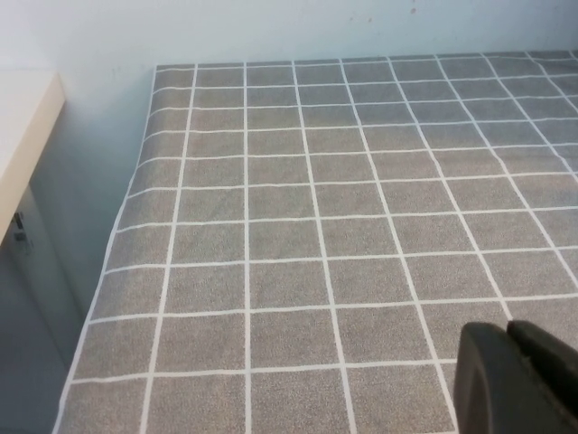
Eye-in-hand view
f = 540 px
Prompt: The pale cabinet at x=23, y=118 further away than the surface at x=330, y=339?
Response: yes

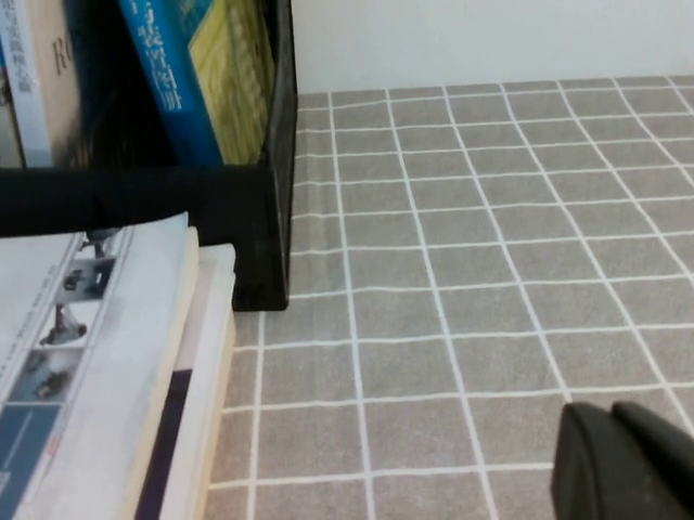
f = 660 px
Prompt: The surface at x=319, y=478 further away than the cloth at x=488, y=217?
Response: no

